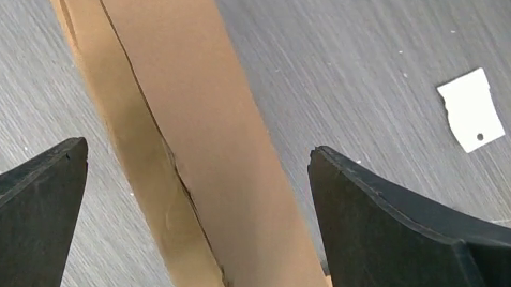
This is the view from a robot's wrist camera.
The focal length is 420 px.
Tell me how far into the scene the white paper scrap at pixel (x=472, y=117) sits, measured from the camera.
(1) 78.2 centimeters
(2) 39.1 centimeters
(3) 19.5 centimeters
2
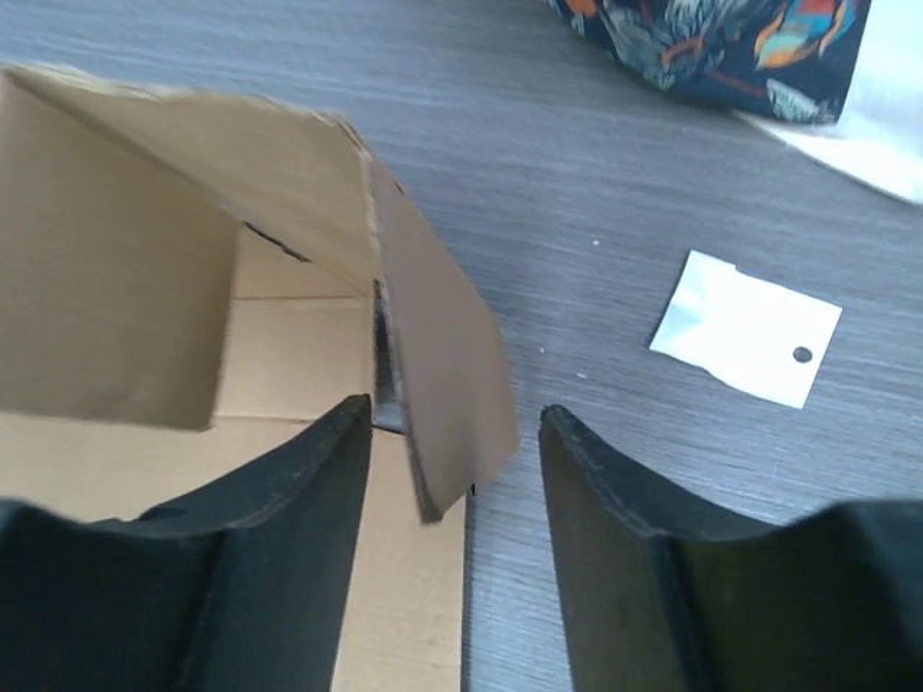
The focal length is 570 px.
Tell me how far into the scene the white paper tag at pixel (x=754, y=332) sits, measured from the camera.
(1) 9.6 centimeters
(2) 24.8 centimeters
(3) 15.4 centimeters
2
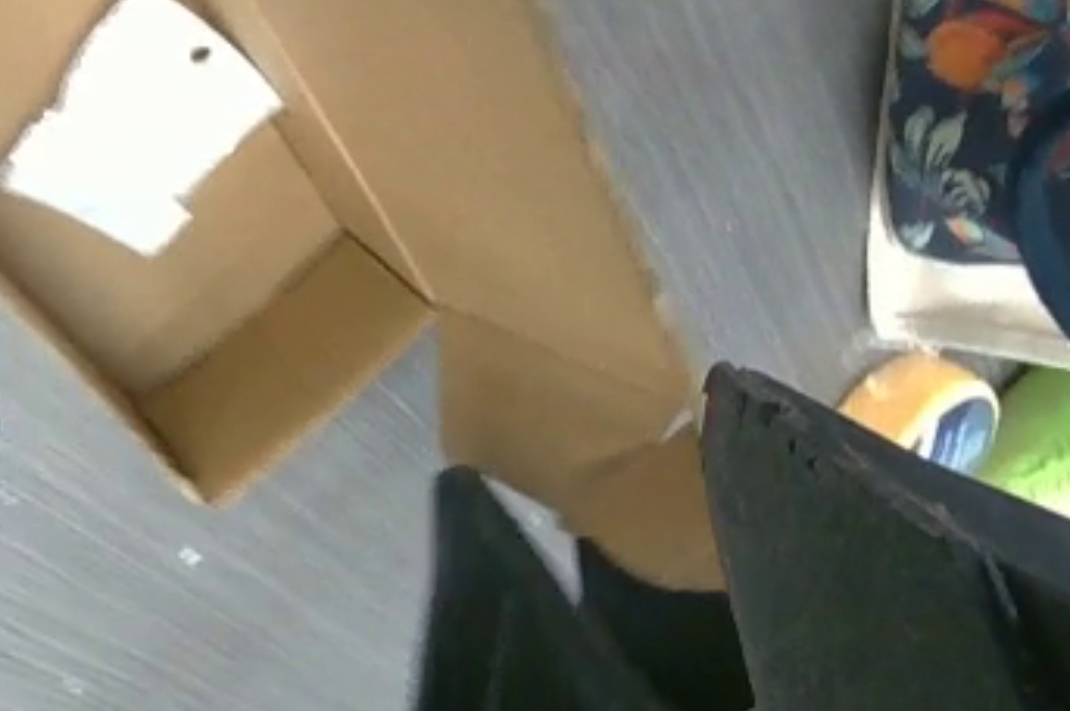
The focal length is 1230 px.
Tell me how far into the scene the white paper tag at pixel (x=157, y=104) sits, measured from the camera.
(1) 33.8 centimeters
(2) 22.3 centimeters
1
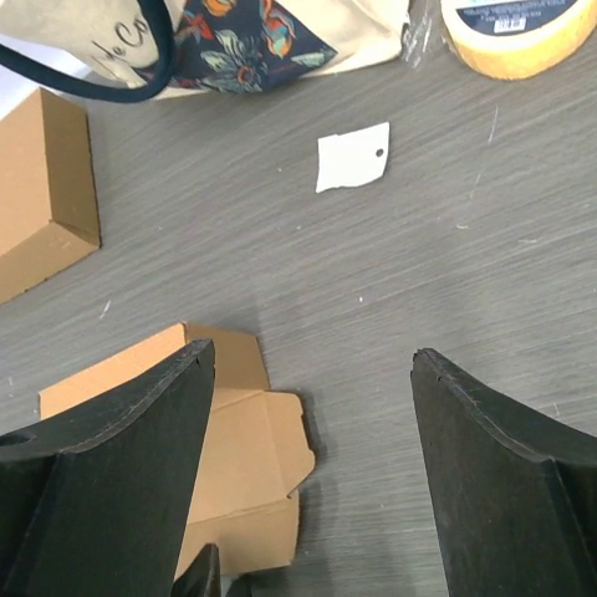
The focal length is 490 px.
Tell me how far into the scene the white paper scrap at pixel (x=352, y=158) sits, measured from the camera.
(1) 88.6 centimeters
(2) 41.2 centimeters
2
